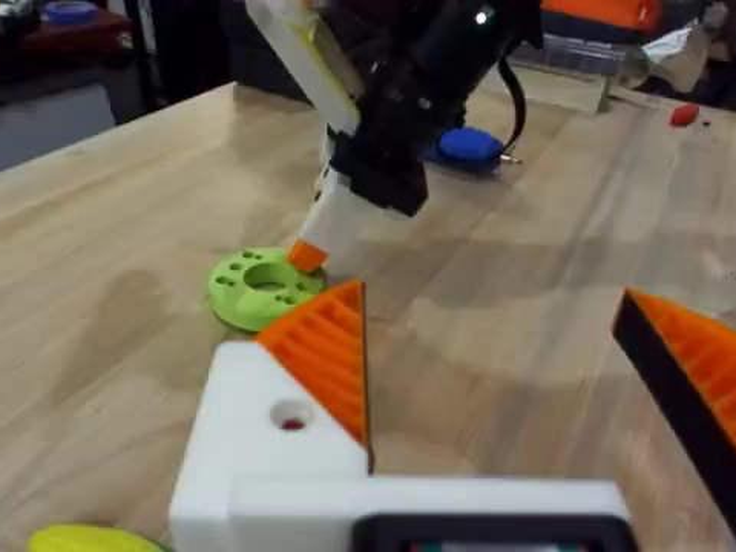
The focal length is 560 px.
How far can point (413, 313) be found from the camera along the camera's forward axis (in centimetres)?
43.9

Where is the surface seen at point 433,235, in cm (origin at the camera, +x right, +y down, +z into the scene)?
(6.2, -3.8, 53.1)

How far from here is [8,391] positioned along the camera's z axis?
1.170 ft

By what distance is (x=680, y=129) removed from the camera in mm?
774

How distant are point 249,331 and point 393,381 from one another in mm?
112

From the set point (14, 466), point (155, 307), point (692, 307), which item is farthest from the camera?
point (692, 307)

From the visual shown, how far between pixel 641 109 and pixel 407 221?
19.57 inches

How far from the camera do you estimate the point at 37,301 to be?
1.398 ft

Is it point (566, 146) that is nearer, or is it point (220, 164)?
point (220, 164)

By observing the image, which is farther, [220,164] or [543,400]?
[220,164]

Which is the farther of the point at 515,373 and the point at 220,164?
the point at 220,164

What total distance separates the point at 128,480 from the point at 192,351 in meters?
0.10

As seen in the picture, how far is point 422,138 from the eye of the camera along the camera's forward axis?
12.66 inches

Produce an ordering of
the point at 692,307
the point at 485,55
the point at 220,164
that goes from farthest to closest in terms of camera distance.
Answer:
the point at 220,164 > the point at 692,307 > the point at 485,55

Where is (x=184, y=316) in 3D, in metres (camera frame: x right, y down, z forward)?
(-0.139, 0.031, 0.422)

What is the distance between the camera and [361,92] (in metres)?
0.34

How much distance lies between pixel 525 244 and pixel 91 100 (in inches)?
56.28

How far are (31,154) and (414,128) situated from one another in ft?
4.91

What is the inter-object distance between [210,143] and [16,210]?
0.22 m

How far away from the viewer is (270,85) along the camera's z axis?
0.79 meters

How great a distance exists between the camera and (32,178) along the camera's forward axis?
1.888 ft

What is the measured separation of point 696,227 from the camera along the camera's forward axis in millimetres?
567

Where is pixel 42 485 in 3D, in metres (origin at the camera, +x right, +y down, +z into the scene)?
(-0.181, 0.116, 0.307)
